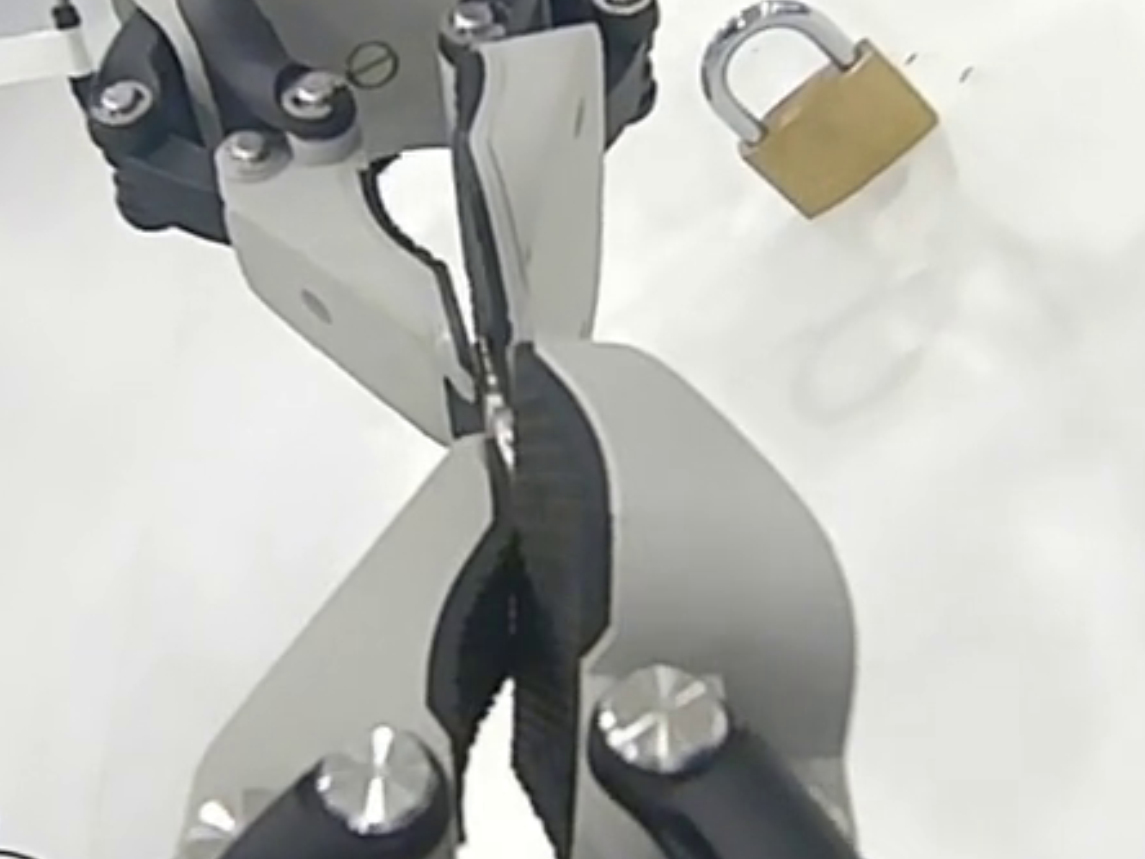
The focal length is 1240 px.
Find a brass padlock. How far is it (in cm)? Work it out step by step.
Position in the image: (847, 125)
Edge pixels: (740, 153), (867, 43)
Apparent size = √((867 - 740)² + (153 - 43)²) = 168 px
True size ≈ 4.3 cm
Distance = focal length · true size / apparent size = 1240 · 4.3 / 168 = 31.7 cm
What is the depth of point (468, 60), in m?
0.168
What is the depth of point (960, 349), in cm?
29.2
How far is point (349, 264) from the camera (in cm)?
16.2
